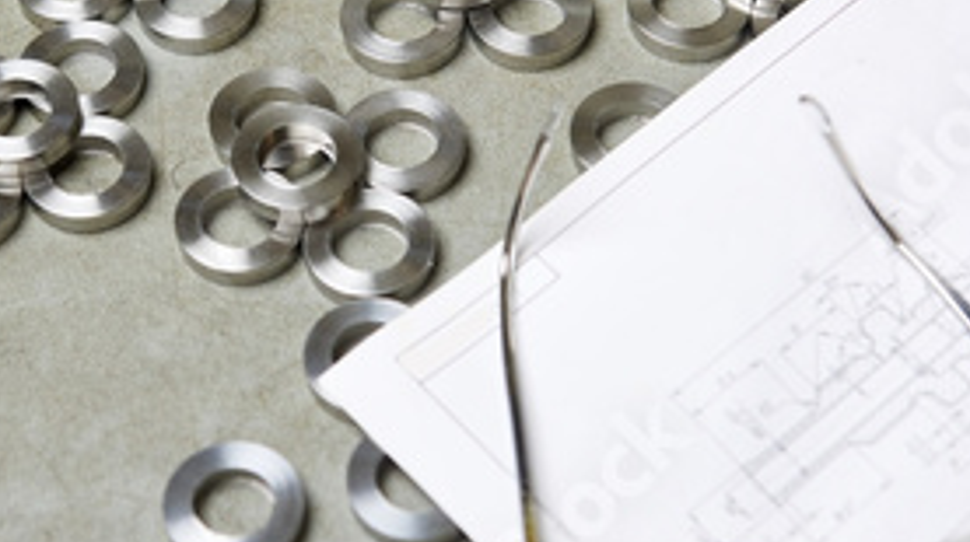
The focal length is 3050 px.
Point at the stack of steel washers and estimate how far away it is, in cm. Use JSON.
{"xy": [316, 183], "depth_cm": 73.8}
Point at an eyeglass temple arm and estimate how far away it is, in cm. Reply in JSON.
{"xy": [516, 393], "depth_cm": 69.8}
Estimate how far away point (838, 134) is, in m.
0.749
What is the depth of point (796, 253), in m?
0.727
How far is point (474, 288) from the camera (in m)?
0.720
